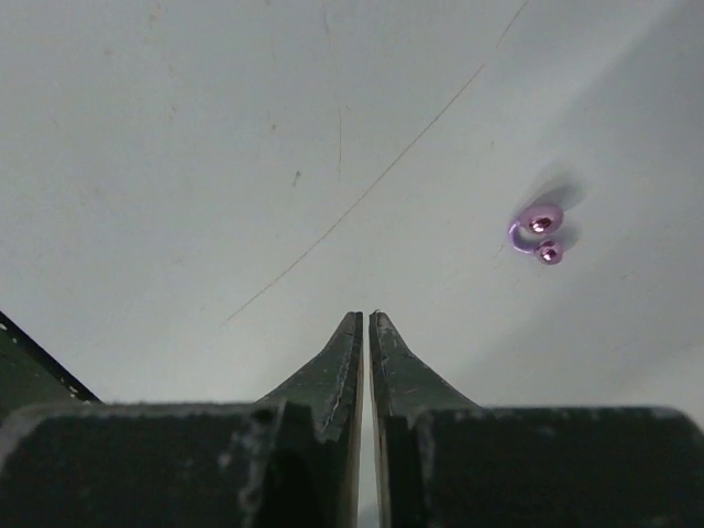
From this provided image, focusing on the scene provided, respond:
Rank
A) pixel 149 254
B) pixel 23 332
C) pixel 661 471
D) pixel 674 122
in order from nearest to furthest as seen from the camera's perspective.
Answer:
pixel 661 471, pixel 674 122, pixel 149 254, pixel 23 332

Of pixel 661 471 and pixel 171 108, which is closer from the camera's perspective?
pixel 661 471

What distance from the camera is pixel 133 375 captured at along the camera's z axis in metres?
0.28

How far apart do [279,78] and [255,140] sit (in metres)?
0.03

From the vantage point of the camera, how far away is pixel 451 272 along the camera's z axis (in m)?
0.24

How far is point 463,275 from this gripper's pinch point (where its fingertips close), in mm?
102

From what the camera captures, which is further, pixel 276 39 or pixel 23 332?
pixel 23 332

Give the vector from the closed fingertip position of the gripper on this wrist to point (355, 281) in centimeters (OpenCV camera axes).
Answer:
(-0.2, -0.9, 9.6)

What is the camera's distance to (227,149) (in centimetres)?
23.4

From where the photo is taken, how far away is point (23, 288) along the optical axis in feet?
0.89

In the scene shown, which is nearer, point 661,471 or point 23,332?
point 661,471

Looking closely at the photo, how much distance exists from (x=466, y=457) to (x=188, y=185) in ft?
0.77

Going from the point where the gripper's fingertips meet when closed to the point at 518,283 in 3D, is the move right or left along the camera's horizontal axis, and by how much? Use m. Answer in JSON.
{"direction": "right", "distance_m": 0.079}

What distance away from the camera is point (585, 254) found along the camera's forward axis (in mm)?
226

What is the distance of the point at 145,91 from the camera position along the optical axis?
0.23 meters

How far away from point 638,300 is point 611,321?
16 mm

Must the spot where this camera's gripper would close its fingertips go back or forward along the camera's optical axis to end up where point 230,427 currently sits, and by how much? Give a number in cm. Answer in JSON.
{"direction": "back", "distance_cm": 11.5}

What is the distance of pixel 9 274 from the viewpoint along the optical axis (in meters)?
0.27

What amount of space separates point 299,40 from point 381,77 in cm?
4.1

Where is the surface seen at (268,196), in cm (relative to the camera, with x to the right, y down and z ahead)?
(-4.1, -3.4, 23.8)

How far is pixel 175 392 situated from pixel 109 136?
145 mm

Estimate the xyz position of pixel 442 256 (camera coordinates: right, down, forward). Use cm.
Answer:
(4.6, -0.4, 23.5)

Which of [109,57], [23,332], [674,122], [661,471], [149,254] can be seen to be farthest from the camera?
[23,332]

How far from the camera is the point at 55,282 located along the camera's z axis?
268 millimetres

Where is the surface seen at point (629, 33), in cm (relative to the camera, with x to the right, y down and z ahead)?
(11.9, -9.9, 19.7)

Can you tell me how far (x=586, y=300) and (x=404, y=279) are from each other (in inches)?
3.61

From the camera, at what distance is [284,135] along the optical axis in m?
0.23
